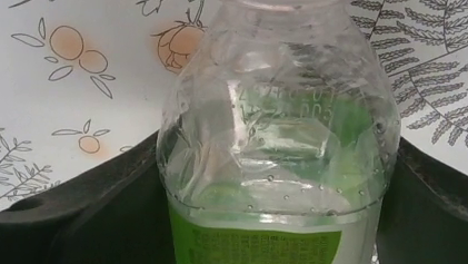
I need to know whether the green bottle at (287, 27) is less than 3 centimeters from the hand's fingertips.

No

